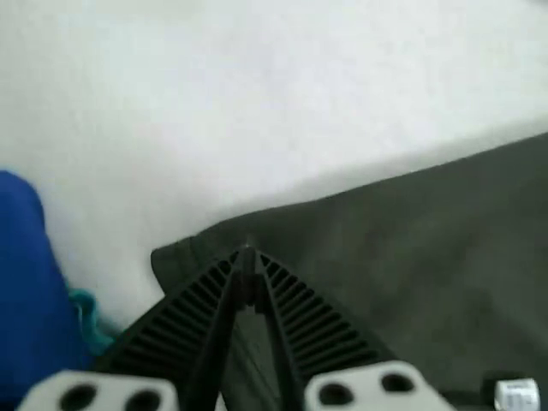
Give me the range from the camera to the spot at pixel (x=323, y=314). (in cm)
Approx. 9.6 cm
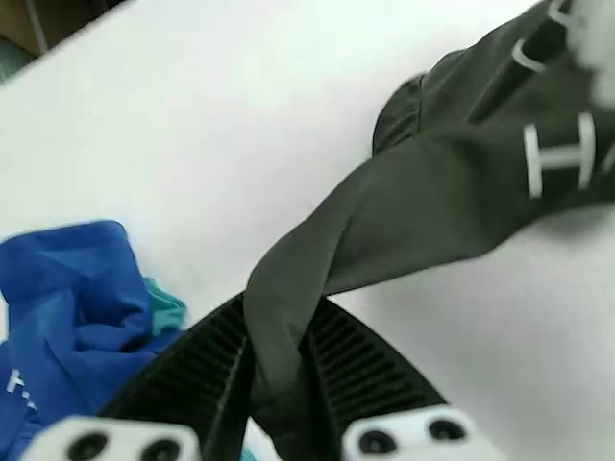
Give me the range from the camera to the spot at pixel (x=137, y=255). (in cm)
Approx. 35.7 cm
